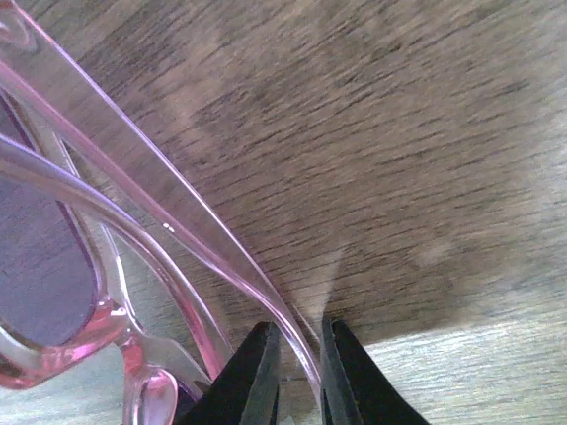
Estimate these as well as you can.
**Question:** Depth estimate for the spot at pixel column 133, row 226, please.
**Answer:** 0.096m

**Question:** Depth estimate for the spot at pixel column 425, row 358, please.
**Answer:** 0.092m

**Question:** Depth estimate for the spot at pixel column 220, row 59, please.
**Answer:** 0.066m

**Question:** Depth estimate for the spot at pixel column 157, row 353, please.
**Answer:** 0.126m

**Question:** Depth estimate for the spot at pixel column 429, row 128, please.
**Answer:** 0.062m

